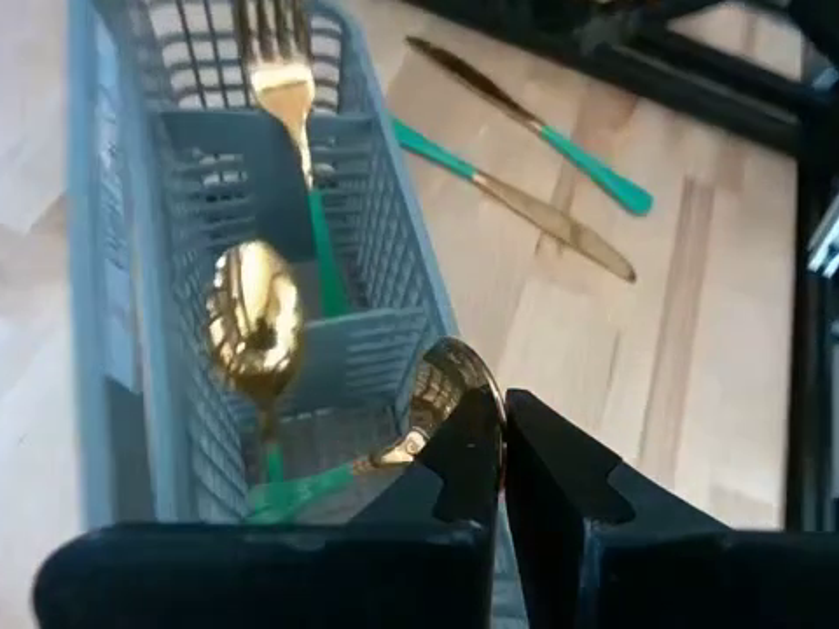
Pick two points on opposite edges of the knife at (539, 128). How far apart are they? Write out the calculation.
Actual size ≈ 21.6 cm
Endpoints: (421, 39), (648, 209)
Size in the image = √((648 − 421)² + (209 − 39)²) = 284 px
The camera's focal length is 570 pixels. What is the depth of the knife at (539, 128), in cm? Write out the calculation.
Distance from the camera = focal length × actual size ÷ size in the image = 570 × 21.6 ÷ 284 = 43.4 cm
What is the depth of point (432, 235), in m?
0.36
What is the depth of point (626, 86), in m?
0.45
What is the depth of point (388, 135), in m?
0.23
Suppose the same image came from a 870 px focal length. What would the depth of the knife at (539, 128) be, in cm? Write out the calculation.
Distance from the camera = focal length × actual size ÷ size in the image = 870 × 21.6 ÷ 284 = 66.2 cm
